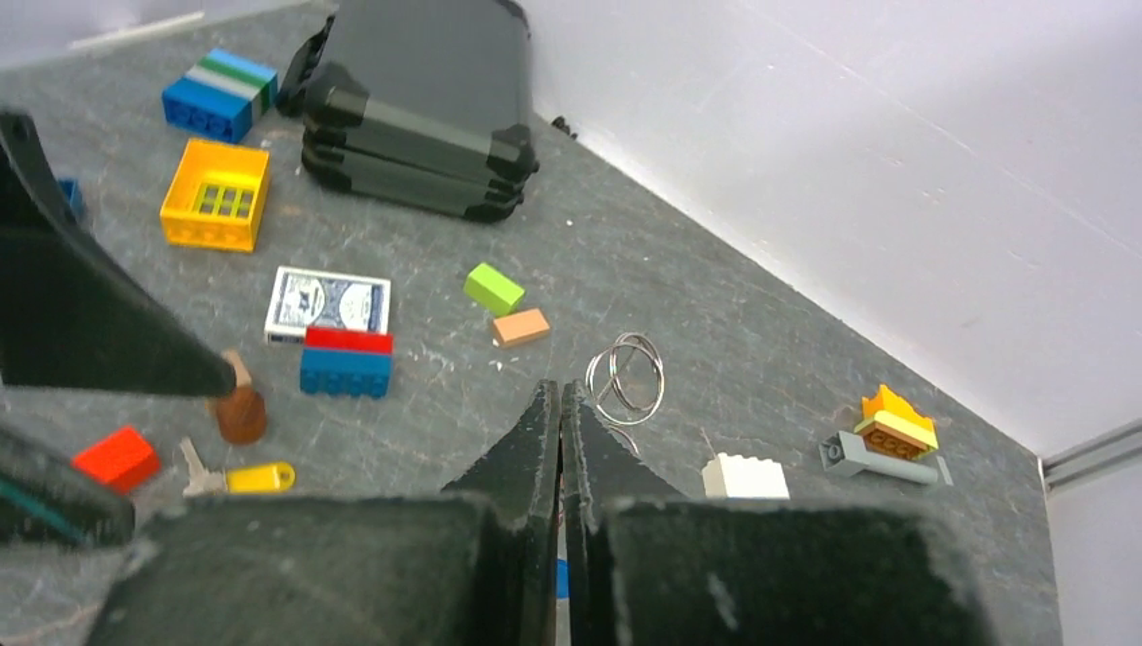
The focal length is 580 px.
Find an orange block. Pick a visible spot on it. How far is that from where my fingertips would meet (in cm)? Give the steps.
Where the fingertips would meet: at (561, 390), depth: about 15.0 cm
Orange block: at (120, 460), depth: about 34.7 cm
Forward = object depth - fingertip depth = 34.7 - 15.0 = 19.7 cm
Right of the fingertips: about -26.7 cm
Down from the fingertips: about 6.5 cm
Distance = sqrt(forward^2 + right^2 + down^2) = sqrt(19.7^2 + (-26.7)^2 + 6.5^2) = 33.8 cm
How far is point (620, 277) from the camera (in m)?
0.642
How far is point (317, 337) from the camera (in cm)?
43.4
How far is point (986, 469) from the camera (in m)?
0.665
